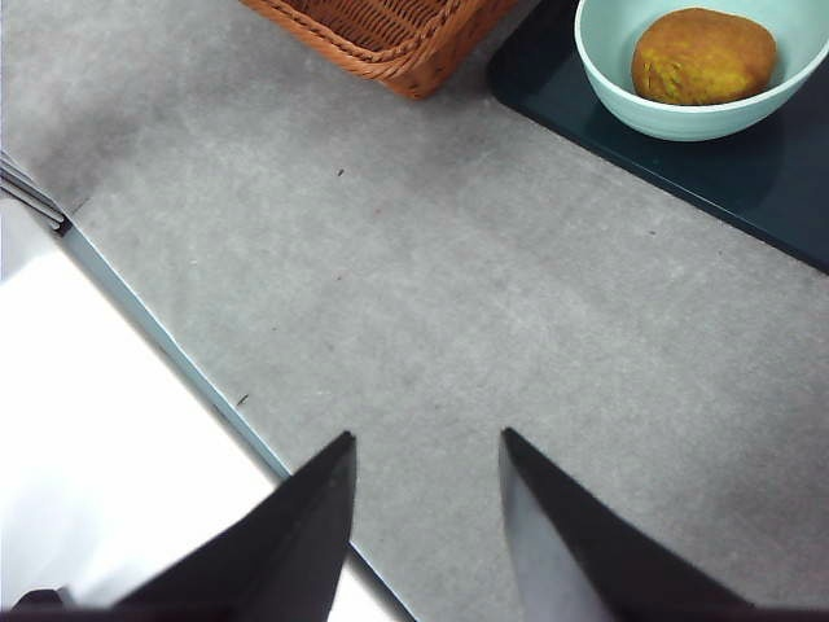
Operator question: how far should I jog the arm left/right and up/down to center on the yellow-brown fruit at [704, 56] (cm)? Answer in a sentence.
To face the yellow-brown fruit at [704, 56] head-on, the hand should translate 14 cm right and 8 cm up.

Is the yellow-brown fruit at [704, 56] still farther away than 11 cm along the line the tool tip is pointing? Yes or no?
yes

